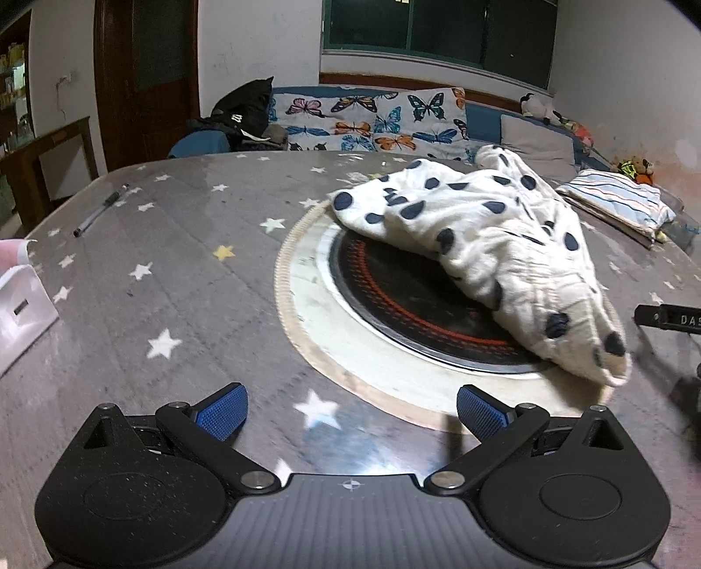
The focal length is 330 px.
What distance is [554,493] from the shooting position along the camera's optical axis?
0.05 m

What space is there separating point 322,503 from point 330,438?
3.73 inches

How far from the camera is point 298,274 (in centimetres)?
24.1

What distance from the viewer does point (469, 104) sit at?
64.70 inches

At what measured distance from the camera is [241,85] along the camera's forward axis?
5.269ft

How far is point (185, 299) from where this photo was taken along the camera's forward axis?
8.32 inches

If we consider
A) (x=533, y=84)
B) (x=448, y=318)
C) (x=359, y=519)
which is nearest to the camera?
(x=359, y=519)

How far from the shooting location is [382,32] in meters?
1.89

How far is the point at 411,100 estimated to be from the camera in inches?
61.40

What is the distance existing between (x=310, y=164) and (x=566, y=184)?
45.0 centimetres

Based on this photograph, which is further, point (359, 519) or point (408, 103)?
point (408, 103)

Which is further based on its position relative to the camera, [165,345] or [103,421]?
[165,345]

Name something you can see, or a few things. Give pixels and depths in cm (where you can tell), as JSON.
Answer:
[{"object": "round black hotplate", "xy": [408, 298], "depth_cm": 22.8}, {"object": "pen", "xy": [101, 210], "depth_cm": 32.6}, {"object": "white box", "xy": [22, 307]}]

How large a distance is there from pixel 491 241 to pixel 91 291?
1.052 feet

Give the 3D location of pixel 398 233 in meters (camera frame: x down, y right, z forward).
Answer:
(-0.060, 0.038, 0.259)

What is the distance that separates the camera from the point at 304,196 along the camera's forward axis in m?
0.35

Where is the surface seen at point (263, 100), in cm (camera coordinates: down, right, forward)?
(-116.1, -49.8, 151.8)

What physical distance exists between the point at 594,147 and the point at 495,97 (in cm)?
86.7
